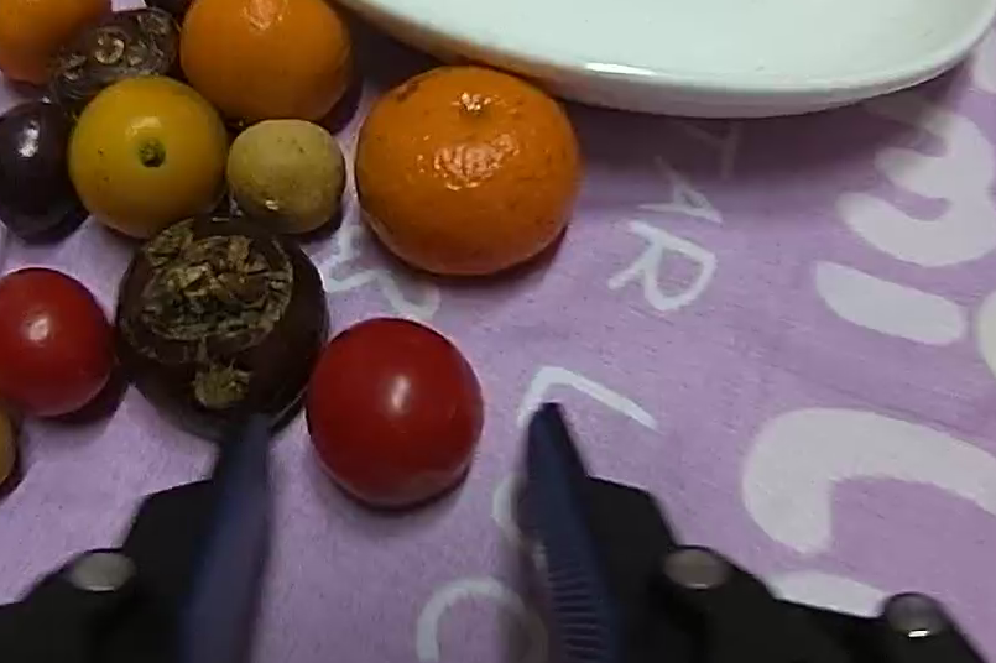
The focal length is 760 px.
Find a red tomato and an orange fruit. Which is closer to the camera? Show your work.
Red tomato: pixel (392, 400), depth ≈ 11.8 cm
Orange fruit: pixel (468, 160), depth ≈ 13.9 cm
Comparison: 11.8 < 13.9
Closer: red tomato
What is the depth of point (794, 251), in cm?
15.6
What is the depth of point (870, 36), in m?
0.181
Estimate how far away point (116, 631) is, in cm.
7.2
